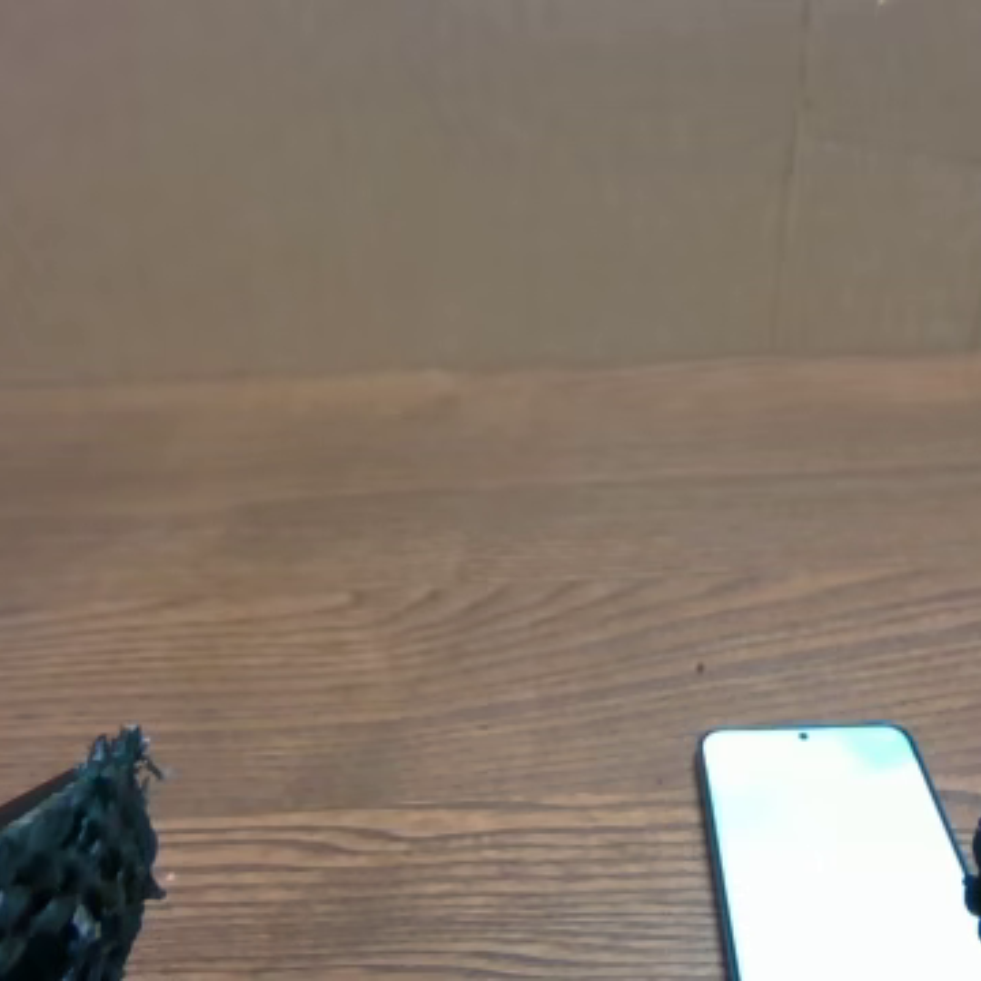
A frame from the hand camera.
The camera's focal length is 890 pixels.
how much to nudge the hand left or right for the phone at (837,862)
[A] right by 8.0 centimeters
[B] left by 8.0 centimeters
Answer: [A]
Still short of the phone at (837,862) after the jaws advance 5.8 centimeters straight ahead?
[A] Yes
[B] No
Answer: [A]
